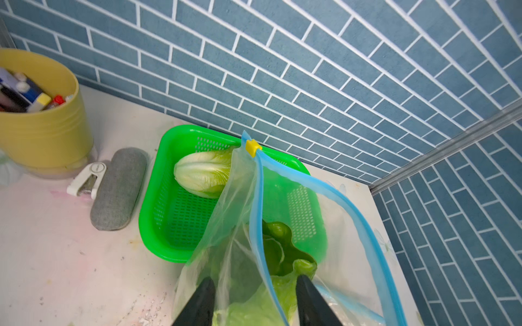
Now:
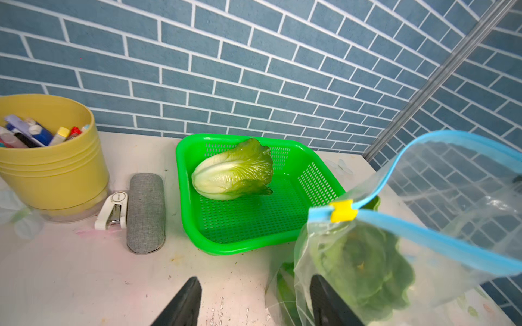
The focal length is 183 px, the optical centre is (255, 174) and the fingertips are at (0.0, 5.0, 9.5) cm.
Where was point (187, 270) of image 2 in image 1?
[141, 257]
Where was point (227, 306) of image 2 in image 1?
[168, 302]
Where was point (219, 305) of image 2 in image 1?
[160, 299]
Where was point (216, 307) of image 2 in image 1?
[157, 300]
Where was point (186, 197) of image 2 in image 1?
[152, 192]
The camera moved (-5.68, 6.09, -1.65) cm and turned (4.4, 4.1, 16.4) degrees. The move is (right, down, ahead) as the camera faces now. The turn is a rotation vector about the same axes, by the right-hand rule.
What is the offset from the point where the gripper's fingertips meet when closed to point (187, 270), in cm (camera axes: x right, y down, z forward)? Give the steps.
Same point in image 1: (141, 257)
Lens distortion: small
With the camera's turn undone = (141, 257) rotated by (-4.4, -4.1, -16.4) degrees = (150, 313)
Shift in y = 313 - 270 = 43 px
Pixels from centre = 313 - 174 = 139 px
Depth = (focal length * move down - pixels from centre * move ahead) / shift = (183 * 6.09 - 139 * (-1.65)) / 43 = (1114.47 - (-229.35)) / 43 = 1343.82 / 43 = 31.3 cm
Right of the camera ≈ -11.5 cm
Down from the camera ≈ 15.3 cm
From the fingertips = (right, down, depth) - fingertips = (-11.5, 15.3, 31.3) - (0.0, 5.0, 9.5) = (-11.5, 10.3, 21.8) cm
Is that point where the fingertips would close? no
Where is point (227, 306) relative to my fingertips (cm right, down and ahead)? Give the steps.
Same point in image 1: (168, 302)
Lens distortion: small
With the camera's turn undone = (168, 302) rotated by (-4.4, -4.1, -16.4) degrees = (192, 352)
Shift in y = 352 - 306 = 46 px
Pixels from centre = 352 - 174 = 178 px
Depth = (focal length * move down - pixels from centre * move ahead) / shift = (183 * 6.09 - 178 * (-1.65)) / 46 = (1114.47 - (-293.7)) / 46 = 1408.17 / 46 = 30.6 cm
Right of the camera ≈ -4.5 cm
Down from the camera ≈ 20.5 cm
From the fingertips = (right, down, depth) - fingertips = (-4.5, 20.5, 30.6) - (0.0, 5.0, 9.5) = (-4.5, 15.5, 21.1) cm
Is that point where the fingertips would close? no
